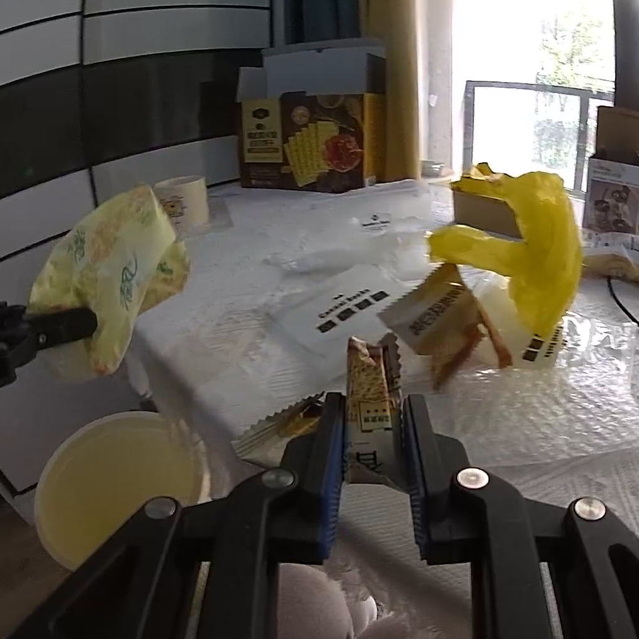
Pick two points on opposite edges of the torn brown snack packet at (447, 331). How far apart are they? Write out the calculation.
Real span: about 5.3 cm
Endpoints: (414, 352), (482, 310)
Span in pixels = sqrt((482 - 414)^2 + (352 - 310)^2) = 80 px
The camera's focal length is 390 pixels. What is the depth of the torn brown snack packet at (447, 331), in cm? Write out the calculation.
Distance from the camera = focal length * real span / span in pixels = 390 * 5.3 / 80 = 25.8 cm
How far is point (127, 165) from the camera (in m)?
0.740
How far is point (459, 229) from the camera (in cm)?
26.4
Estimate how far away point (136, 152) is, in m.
0.744
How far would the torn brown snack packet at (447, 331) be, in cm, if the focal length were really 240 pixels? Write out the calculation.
Distance from the camera = focal length * real span / span in pixels = 240 * 5.3 / 80 = 15.9 cm
